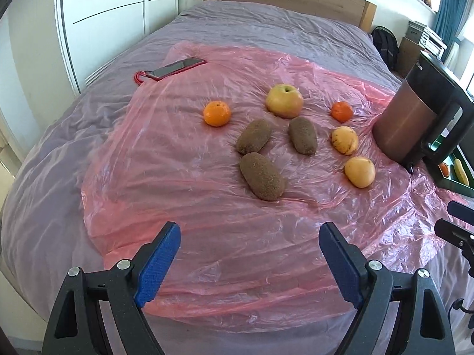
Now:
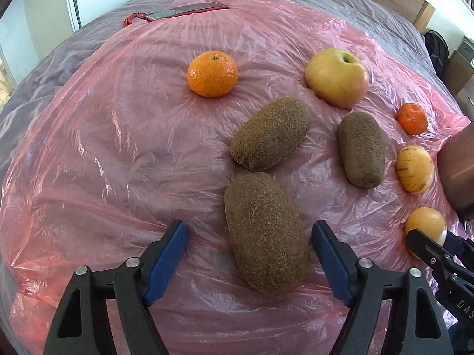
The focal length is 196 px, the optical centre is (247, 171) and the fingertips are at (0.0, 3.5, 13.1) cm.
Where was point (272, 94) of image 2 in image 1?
[250, 119]
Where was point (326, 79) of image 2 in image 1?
[277, 104]
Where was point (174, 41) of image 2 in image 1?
[185, 95]
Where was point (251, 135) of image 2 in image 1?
[245, 138]
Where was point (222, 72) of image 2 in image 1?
[223, 112]
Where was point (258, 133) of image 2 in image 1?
[249, 137]
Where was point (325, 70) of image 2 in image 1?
[276, 99]
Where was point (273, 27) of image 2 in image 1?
[241, 75]
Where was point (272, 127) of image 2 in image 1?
[254, 133]
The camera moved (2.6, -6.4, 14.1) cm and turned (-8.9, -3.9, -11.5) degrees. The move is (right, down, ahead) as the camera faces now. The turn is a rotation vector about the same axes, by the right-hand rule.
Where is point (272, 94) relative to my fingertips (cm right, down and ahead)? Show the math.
Same point in image 1: (250, 119)
Lens distortion: small
Corrected for the turn = (250, 119) rotated by (8.9, 3.9, 11.5) degrees = (278, 88)
Disparity in x = 278 - 272 = 6 px, too small to triangulate
Estimated depth: about 16.9 cm
Right of the camera: about 2.3 cm
Down from the camera: about -7.1 cm
From the fingertips = (right, down, depth) - fingertips = (2.3, -7.1, 16.9) - (0.0, 3.5, 13.1) = (2.3, -10.6, 3.8) cm
Between the fingers? no
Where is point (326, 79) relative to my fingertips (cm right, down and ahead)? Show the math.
Same point in image 1: (277, 104)
Lens distortion: too large to triangulate
Estimated depth: about 16.5 cm
Right of the camera: about 7.7 cm
Down from the camera: about -9.0 cm
From the fingertips = (right, down, depth) - fingertips = (7.7, -9.0, 16.5) - (0.0, 3.5, 13.1) = (7.7, -12.5, 3.4) cm
Between the fingers? no
